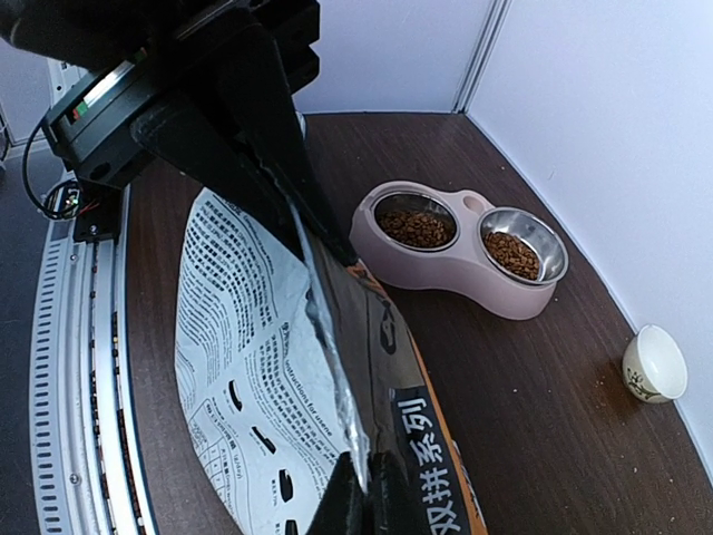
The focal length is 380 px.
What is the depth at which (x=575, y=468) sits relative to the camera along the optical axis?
358mm

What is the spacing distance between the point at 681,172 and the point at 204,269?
633mm

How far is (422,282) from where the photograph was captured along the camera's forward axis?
0.471 m

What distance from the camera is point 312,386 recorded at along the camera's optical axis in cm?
14.9

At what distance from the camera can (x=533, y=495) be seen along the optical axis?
333 millimetres

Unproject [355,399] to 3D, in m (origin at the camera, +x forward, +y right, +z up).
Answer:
(0.089, -0.001, -0.033)

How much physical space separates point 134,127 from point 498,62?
84.0 cm

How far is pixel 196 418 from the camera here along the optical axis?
0.217m

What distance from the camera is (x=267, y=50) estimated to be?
9.3cm

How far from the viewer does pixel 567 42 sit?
1.802 feet

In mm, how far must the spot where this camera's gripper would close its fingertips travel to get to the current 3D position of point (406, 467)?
18

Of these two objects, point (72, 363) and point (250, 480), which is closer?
point (250, 480)

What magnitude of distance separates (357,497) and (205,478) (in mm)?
304

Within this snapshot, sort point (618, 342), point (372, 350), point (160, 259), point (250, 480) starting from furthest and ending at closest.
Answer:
point (618, 342) → point (160, 259) → point (250, 480) → point (372, 350)

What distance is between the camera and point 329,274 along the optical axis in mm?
112

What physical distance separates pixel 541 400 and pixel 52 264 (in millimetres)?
648

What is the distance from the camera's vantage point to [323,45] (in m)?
0.635

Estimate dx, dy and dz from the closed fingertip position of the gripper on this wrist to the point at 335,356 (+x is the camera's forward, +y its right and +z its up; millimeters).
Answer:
(1, -8, 32)

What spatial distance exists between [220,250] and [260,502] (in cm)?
13.8

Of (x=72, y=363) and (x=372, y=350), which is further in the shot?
(x=72, y=363)

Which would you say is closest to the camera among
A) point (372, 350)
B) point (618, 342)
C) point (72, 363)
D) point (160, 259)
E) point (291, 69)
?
point (372, 350)

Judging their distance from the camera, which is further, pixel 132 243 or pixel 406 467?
pixel 132 243

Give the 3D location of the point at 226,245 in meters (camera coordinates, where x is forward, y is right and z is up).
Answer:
(0.194, -0.072, 0.010)

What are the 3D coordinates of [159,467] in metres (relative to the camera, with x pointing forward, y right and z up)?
(0.287, -0.191, -0.192)

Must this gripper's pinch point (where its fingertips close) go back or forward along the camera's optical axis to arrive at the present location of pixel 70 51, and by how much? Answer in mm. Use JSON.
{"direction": "back", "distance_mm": 41}

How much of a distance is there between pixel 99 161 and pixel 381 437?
116mm

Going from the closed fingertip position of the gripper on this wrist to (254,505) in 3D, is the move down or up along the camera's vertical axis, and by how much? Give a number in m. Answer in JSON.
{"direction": "down", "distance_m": 0.074}
